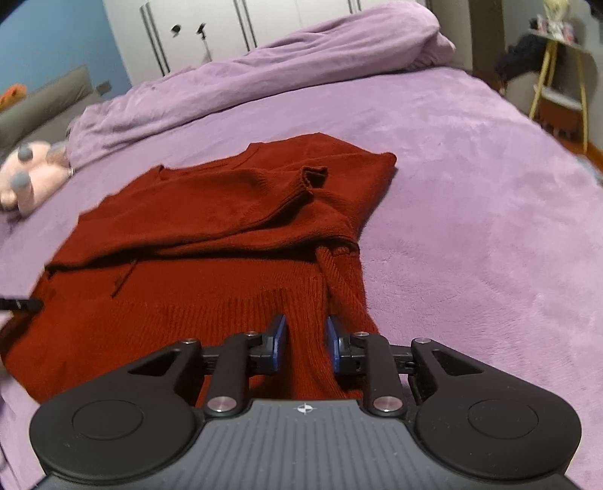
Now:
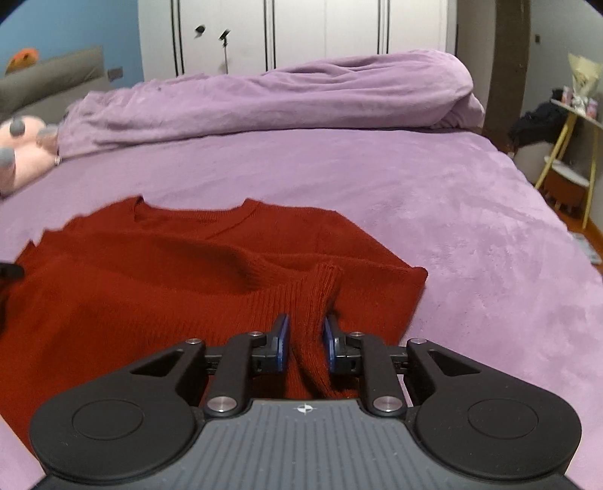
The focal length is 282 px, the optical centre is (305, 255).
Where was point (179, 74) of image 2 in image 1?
[166, 73]
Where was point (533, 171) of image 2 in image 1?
[524, 101]
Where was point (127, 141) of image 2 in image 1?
[134, 137]
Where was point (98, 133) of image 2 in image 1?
[105, 138]
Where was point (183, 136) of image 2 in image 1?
[186, 120]
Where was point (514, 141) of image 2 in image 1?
[502, 76]
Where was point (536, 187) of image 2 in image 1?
[530, 117]
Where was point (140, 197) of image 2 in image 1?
[161, 166]
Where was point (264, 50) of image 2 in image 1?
[242, 34]
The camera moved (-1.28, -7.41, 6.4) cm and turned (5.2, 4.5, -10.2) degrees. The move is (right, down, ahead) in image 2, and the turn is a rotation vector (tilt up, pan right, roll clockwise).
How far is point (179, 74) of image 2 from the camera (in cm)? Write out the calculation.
Same point in image 1: (166, 73)
Lens distortion: too large to triangulate
Estimated depth ≈ 178.5 cm
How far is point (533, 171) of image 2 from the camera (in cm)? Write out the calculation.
Same point in image 1: (524, 101)
Lens distortion: too large to triangulate
Estimated depth ≈ 142.4 cm
